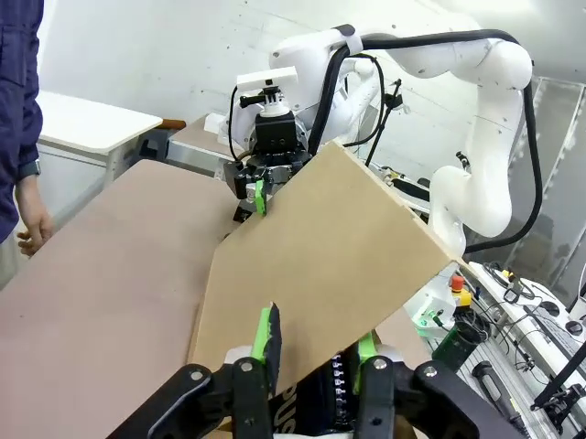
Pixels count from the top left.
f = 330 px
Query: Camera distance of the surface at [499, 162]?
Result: 0.60 m
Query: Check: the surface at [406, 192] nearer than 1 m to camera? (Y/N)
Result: N
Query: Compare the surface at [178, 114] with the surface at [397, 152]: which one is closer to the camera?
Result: the surface at [178, 114]
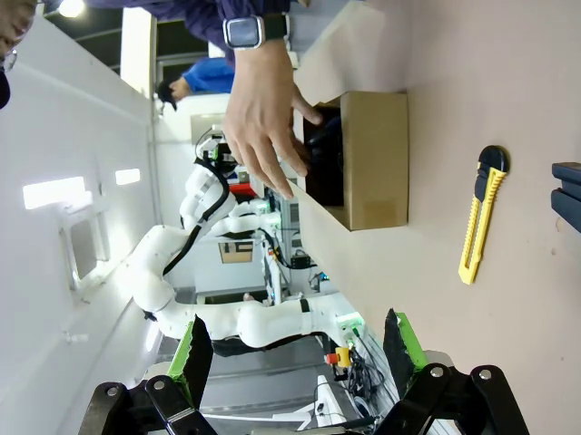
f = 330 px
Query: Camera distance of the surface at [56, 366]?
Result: 1.85 m
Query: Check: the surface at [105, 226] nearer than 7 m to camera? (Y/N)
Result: Y
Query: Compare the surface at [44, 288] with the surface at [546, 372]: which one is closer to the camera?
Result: the surface at [546, 372]
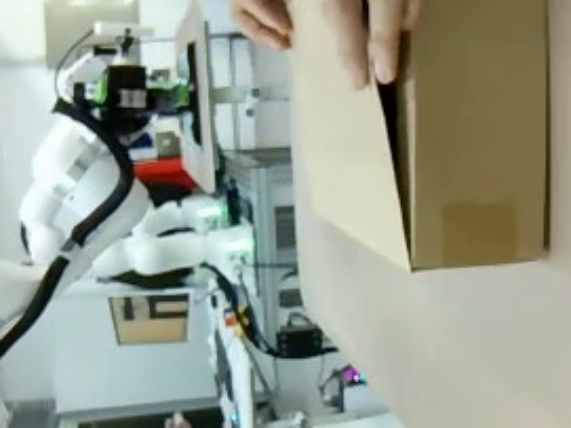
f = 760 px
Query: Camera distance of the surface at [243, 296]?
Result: 2.65 m
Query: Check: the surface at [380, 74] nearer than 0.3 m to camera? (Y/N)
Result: N
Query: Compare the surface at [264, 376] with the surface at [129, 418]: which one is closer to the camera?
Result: the surface at [264, 376]
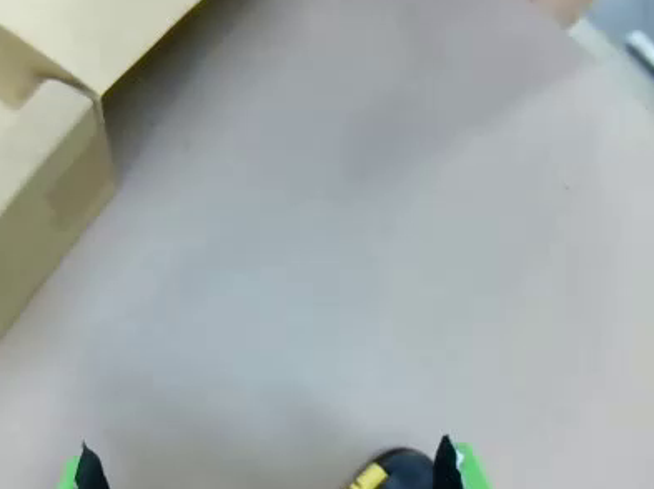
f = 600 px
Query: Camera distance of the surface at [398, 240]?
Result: 0.28 m
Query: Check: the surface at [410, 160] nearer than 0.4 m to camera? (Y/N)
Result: Y
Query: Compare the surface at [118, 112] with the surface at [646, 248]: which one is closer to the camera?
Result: the surface at [118, 112]
